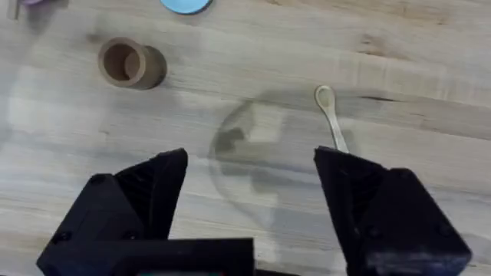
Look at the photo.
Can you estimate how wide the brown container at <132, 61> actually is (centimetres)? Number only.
5.3
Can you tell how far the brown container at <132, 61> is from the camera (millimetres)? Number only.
393
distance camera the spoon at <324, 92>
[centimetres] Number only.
39.2
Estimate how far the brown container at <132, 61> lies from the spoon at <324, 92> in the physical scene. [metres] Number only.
0.273
